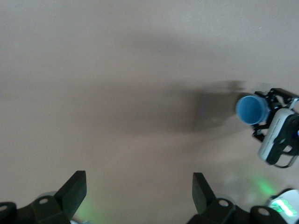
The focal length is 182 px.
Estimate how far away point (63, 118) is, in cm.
43.7
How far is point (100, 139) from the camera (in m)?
0.489
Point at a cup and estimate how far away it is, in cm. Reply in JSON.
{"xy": [251, 109], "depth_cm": 49.6}
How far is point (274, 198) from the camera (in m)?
0.875
